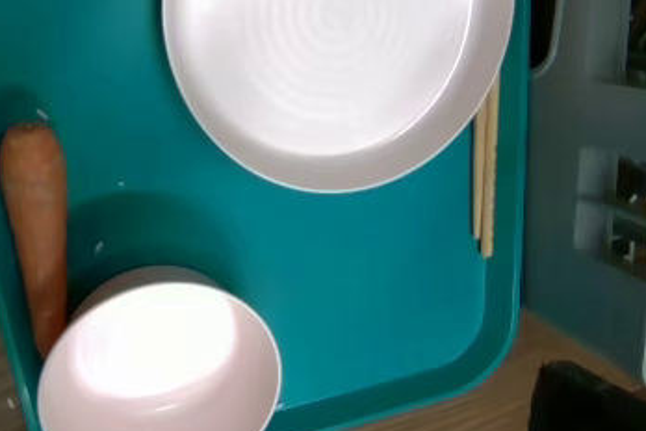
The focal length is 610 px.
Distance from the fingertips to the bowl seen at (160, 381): 260 mm.
